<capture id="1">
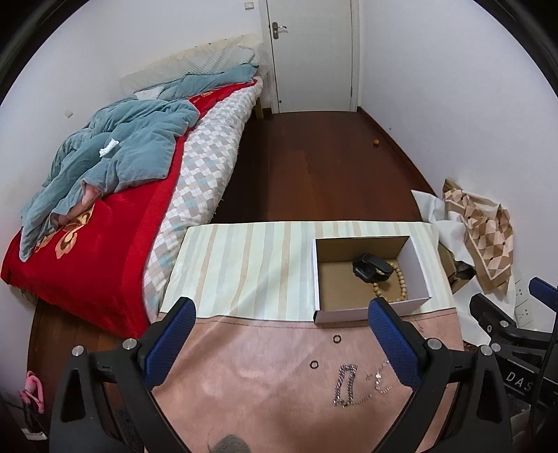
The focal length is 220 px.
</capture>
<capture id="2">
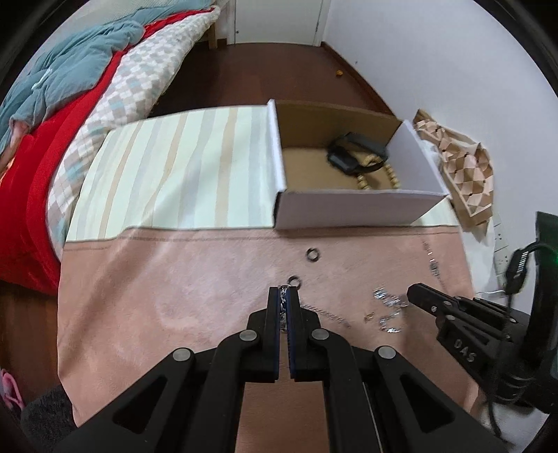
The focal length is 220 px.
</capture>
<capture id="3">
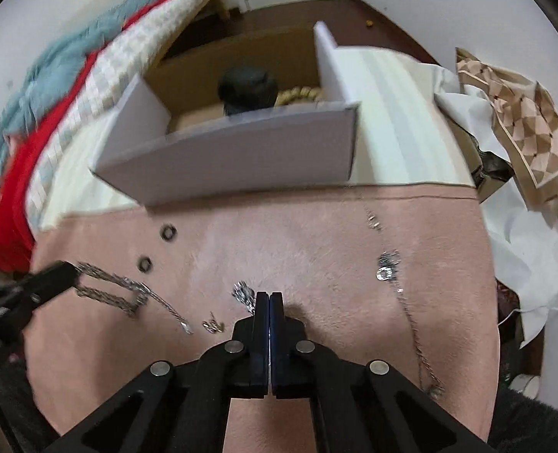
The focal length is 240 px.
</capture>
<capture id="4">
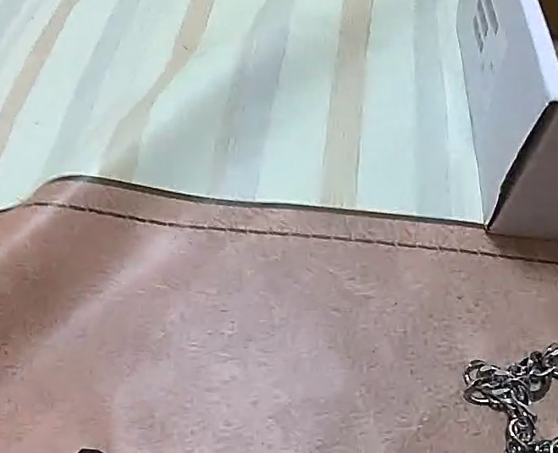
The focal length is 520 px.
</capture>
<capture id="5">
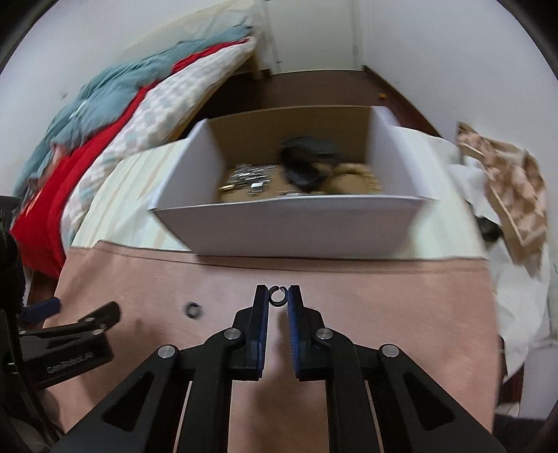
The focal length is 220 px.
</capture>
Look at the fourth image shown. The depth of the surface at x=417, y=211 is 18 cm.
